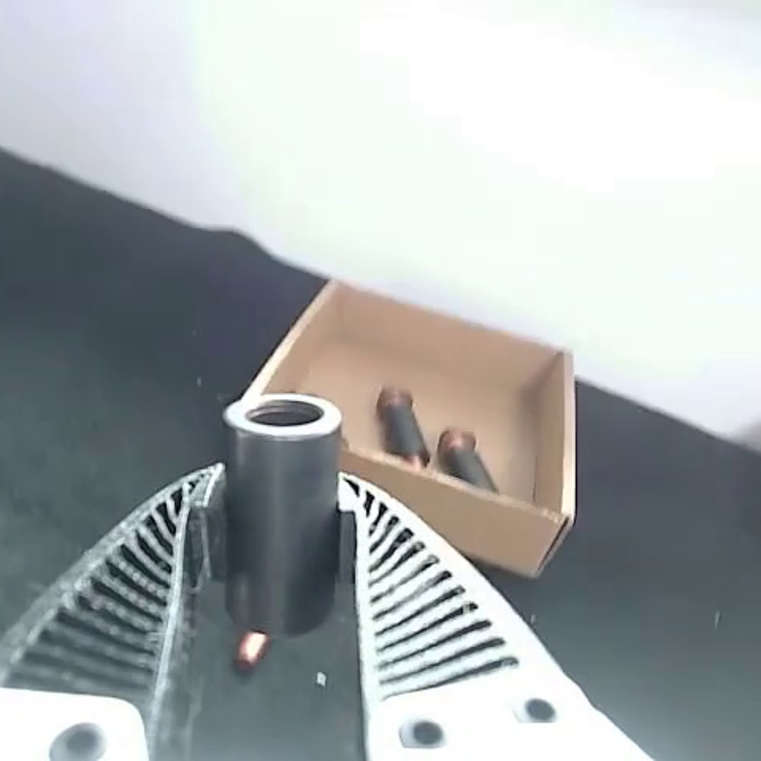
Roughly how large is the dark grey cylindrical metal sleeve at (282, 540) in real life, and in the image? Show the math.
Actual size ~ 4.3 cm
Edges: (282, 393), (282, 634)
Size in pixels = 634 - 393 = 241 px
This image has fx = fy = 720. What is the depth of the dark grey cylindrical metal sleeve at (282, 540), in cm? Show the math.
Distance from the camera = focal length * actual size / size in pixels = 720 * 4.3 / 241 = 12.8 cm
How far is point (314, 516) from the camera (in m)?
0.123
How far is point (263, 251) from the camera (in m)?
0.559
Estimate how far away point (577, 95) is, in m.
0.411
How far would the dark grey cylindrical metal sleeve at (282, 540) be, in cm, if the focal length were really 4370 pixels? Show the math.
Distance from the camera = focal length * actual size / size in pixels = 4370 * 4.3 / 241 = 78.0 cm
